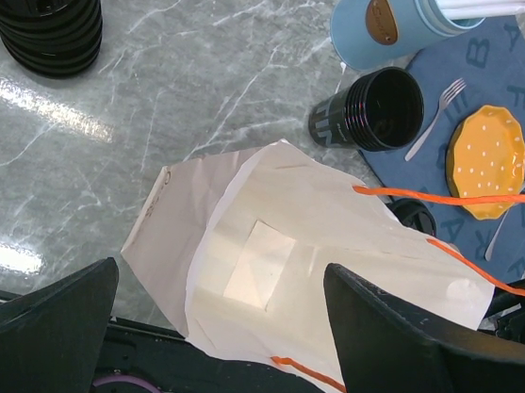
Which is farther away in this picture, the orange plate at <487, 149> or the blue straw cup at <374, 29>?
The orange plate
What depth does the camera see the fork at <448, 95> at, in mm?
598 mm
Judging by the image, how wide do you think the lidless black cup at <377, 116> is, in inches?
3.1 in
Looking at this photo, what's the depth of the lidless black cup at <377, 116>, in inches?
18.3 in
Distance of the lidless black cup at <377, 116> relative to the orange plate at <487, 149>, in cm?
32.2 cm
